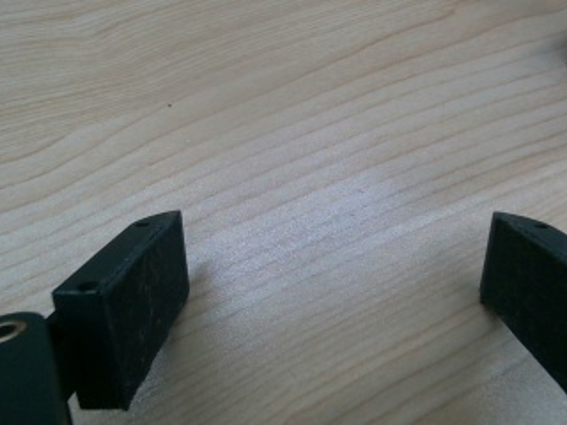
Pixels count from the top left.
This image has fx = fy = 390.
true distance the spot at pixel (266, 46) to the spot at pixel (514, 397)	13.8 cm
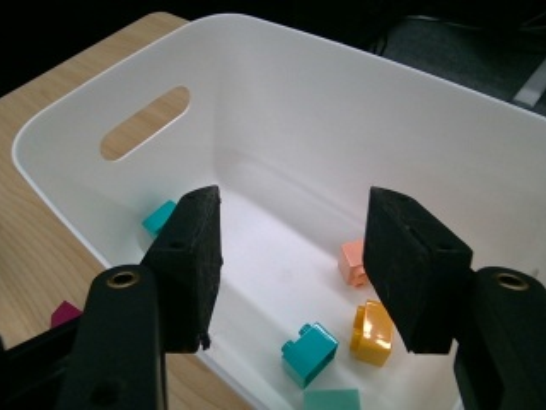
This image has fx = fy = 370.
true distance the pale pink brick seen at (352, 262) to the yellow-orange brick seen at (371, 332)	5.2 cm
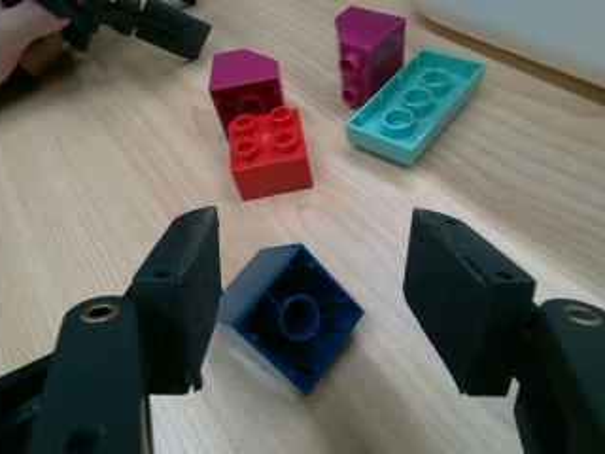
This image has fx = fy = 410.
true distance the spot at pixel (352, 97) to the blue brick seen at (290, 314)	12.0 cm
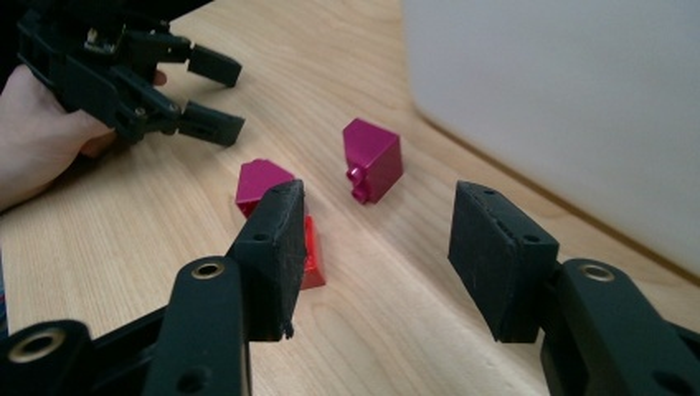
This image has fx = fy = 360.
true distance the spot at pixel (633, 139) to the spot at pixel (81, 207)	32.0 cm
